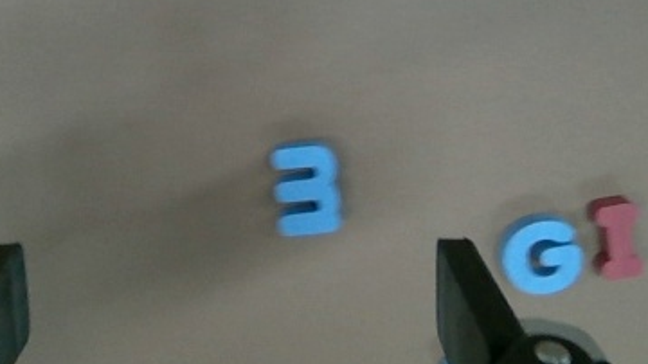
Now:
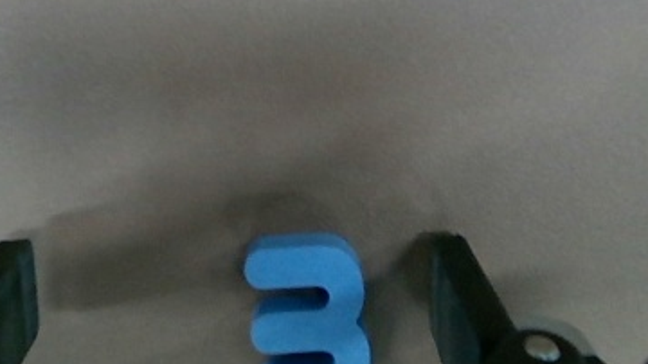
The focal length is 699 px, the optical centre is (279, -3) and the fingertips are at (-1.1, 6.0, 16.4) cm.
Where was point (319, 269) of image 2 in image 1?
[308, 158]
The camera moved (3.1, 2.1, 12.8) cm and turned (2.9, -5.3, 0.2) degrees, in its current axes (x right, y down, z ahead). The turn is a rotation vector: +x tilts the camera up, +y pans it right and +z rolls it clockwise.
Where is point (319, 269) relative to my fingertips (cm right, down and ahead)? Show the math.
Match in image 1: (308, 158)
Lens distortion: small
Corrected for the turn = (308, 158) rotated by (-2.9, 5.3, -0.2) degrees = (375, 197)
Shift in y = 197 − 269 = -72 px
Pixels from centre = 197 − (-3) = 200 px
Depth = (focal length × move down − pixels from centre × move ahead) / shift = (699 × 2.1 − 200 × 12.8) / (-72) = (1467.9 − 2560) / (-72) = -1092.1 / (-72) = 15.2 cm
Right of the camera = (x − centre x) × depth / focal length = (319 − 279) × 15.2 / 699 = 0.9 cm
Down from the camera = (y − centre y) × depth / focal length = (269 − (-3)) × 15.2 / 699 = 5.9 cm
From the fingertips = (right, down, depth) − fingertips = (0.9, 5.9, 15.2) − (-1.1, 6.0, 16.4) = (2.0, -0.1, -1.2) cm
Between the fingers? yes
